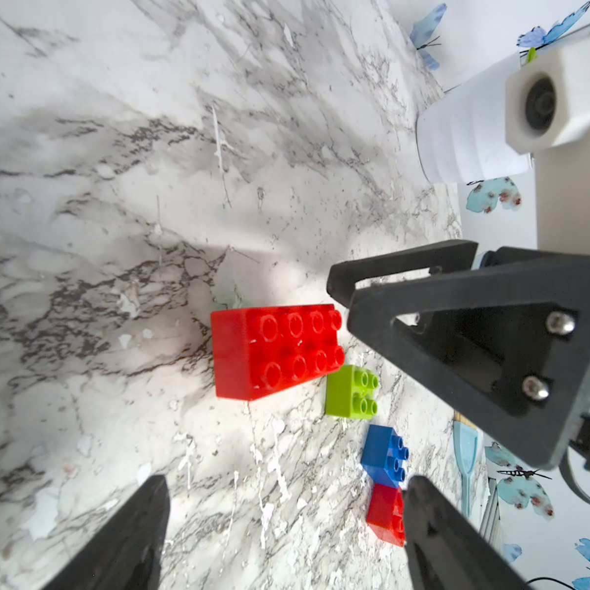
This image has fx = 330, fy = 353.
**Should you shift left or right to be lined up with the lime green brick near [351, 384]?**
Right

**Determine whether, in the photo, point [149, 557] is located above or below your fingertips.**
Below

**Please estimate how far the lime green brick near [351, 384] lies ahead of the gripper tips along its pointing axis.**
104 mm

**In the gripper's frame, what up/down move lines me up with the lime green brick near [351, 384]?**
52 mm down

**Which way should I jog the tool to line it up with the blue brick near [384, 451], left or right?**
Right

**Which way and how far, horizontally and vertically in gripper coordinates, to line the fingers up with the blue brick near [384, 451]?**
76 mm right, 122 mm down

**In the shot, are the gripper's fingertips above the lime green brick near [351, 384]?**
No

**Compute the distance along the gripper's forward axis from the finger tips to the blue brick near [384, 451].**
115 mm

